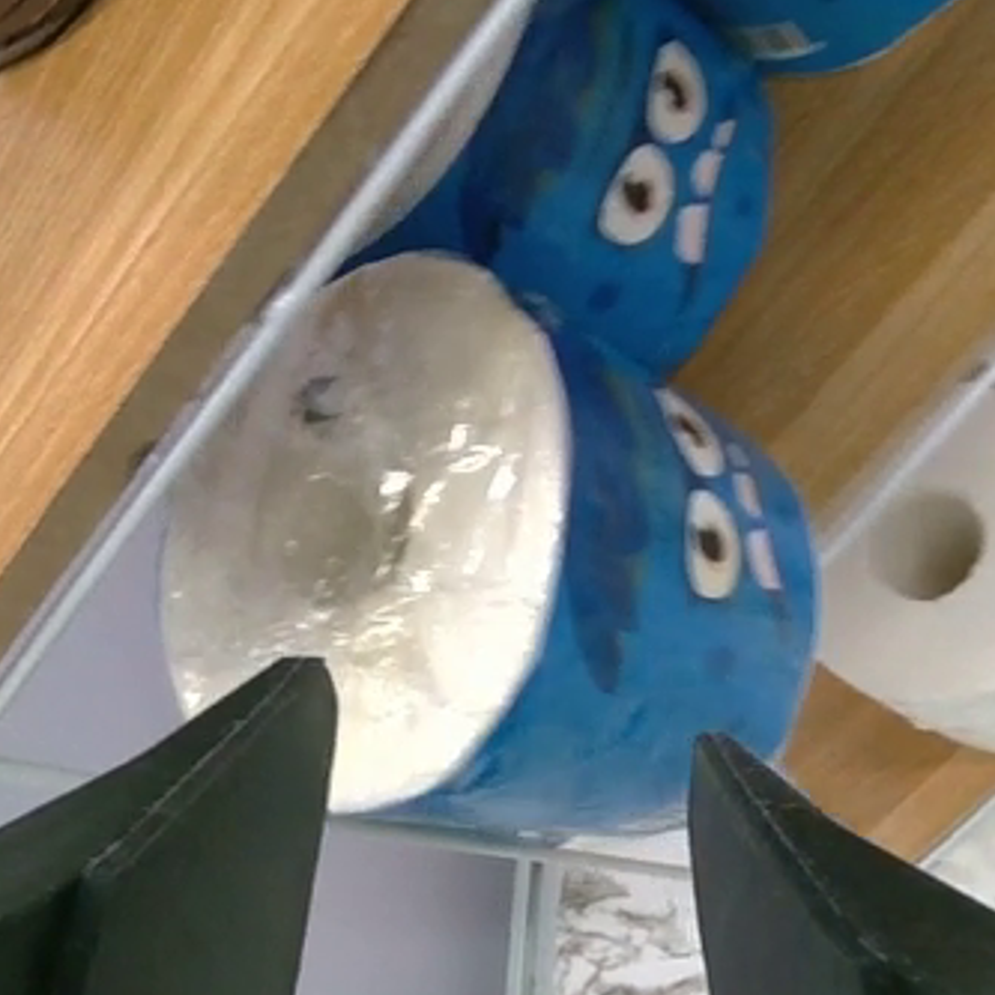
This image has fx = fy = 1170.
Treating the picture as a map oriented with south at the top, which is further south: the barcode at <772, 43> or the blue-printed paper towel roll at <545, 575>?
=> The barcode
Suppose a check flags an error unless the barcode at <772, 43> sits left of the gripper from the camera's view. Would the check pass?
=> No
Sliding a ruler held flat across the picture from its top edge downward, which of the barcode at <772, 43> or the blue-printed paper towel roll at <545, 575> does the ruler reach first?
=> The barcode
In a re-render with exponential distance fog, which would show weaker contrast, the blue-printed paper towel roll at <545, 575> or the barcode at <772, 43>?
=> The barcode
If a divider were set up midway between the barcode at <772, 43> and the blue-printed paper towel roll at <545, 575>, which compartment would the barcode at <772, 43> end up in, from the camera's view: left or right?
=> Right
